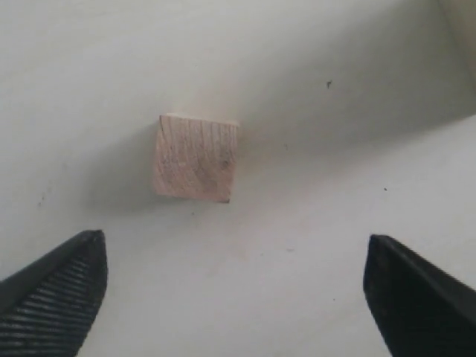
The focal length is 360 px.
I need the width of the small wood cube at 195,150. Answer in inches.
Answer:
1.5 inches
